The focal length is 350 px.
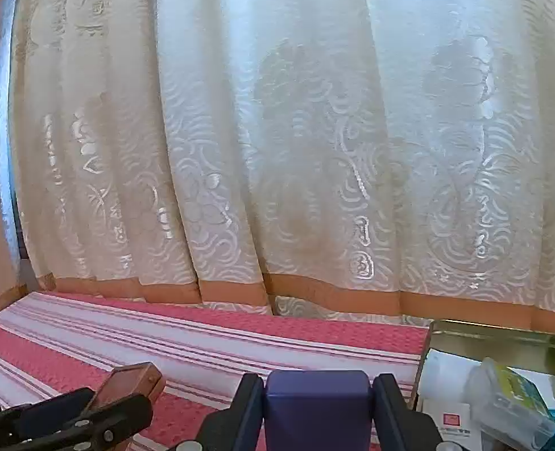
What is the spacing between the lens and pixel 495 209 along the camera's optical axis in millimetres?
292

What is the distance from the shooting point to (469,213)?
30.6cm

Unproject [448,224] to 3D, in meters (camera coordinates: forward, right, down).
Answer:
(0.321, 0.170, -0.006)

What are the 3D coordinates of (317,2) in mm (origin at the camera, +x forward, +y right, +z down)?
(292, 31, -223)

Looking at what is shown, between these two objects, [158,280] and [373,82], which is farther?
[158,280]

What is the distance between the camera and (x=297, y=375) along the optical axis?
0.112 m

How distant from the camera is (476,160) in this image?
28.9 centimetres

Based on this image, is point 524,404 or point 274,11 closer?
point 524,404

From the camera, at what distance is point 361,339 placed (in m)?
0.335

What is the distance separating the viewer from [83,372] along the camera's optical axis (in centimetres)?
30.1

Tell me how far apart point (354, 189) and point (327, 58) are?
0.131 meters

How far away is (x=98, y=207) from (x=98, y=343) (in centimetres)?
19.1

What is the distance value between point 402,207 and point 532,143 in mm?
151

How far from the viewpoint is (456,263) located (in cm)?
32.5

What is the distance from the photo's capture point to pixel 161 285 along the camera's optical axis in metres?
0.443

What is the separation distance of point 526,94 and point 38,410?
434 mm

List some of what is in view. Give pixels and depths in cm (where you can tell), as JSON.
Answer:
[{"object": "purple block", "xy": [315, 430], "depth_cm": 10.4}, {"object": "copper box", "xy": [136, 379], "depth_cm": 16.7}, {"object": "clear plastic case", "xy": [511, 408]}]
